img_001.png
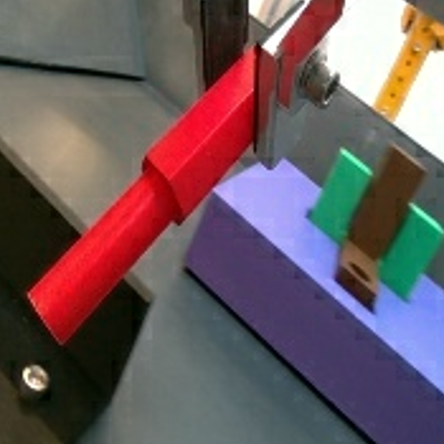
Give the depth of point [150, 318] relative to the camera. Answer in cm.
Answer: 24.5 centimeters
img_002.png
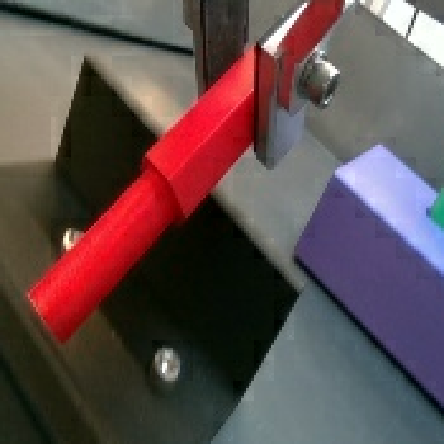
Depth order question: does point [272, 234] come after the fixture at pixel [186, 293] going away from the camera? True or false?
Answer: True
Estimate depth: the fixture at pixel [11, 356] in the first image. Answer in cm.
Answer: 16.8 centimeters
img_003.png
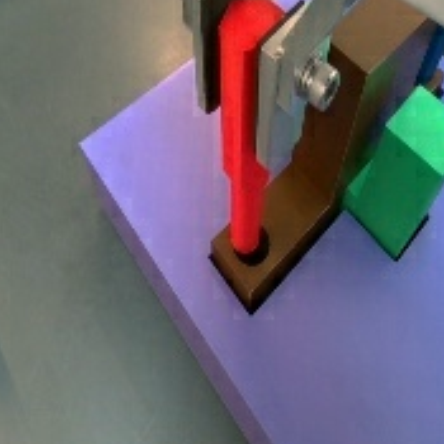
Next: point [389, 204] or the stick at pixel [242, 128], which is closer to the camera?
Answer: The stick at pixel [242, 128]
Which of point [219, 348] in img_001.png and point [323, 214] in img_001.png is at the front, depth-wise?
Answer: Point [219, 348] in img_001.png
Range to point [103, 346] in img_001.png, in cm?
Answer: 17.8 centimeters
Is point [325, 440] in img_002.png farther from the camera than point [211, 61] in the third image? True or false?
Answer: True
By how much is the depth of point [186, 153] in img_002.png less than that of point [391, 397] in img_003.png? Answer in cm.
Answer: 6.1 centimeters
